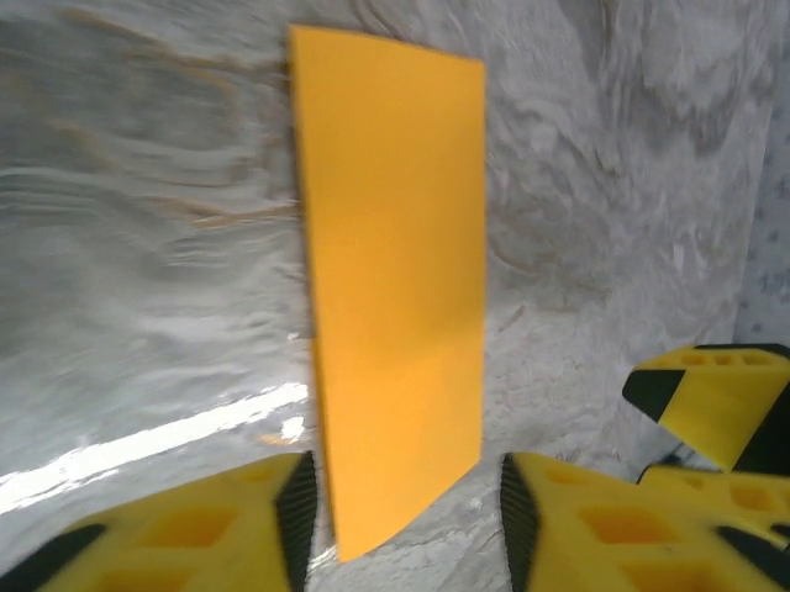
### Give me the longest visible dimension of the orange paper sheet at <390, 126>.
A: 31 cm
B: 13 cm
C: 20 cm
C

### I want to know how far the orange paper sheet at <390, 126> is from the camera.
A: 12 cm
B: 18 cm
B

